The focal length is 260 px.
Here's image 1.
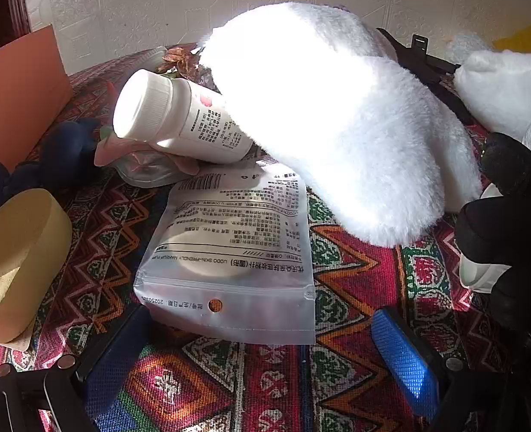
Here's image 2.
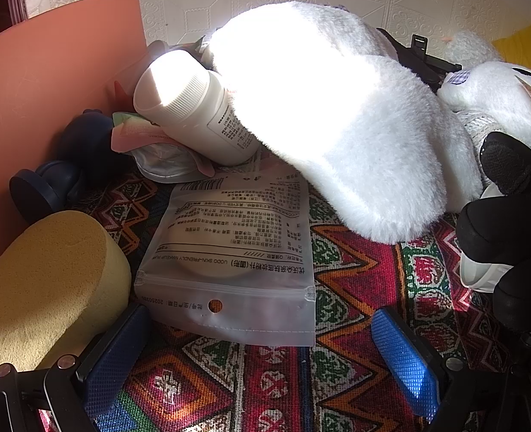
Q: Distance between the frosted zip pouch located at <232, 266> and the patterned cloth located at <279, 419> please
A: 2.6 inches.
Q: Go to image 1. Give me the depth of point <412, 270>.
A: 4.7 inches.
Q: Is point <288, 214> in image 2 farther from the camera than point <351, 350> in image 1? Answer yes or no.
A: Yes.
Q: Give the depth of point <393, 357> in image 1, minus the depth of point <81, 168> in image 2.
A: -2.6 inches.
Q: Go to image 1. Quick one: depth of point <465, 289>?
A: 4.4 inches.
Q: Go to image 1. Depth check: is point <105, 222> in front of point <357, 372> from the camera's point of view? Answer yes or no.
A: No.
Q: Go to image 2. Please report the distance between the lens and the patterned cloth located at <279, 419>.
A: 3.0 inches.
